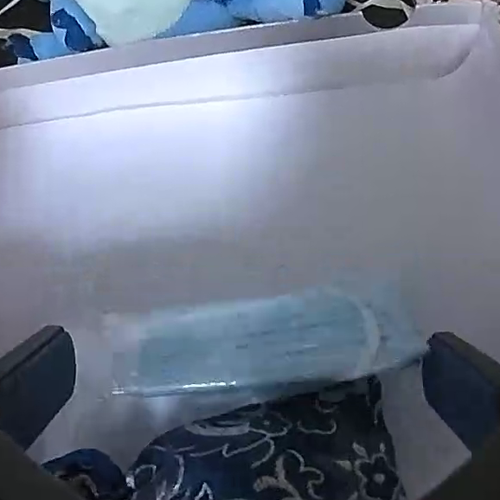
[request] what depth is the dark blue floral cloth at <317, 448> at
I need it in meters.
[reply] ~0.138 m
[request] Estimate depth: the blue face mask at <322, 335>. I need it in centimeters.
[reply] ~16.4 cm
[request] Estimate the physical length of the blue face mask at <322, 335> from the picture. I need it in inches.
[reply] ~3.3 in
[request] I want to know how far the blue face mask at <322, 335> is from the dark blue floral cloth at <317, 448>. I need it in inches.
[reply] ~1.3 in
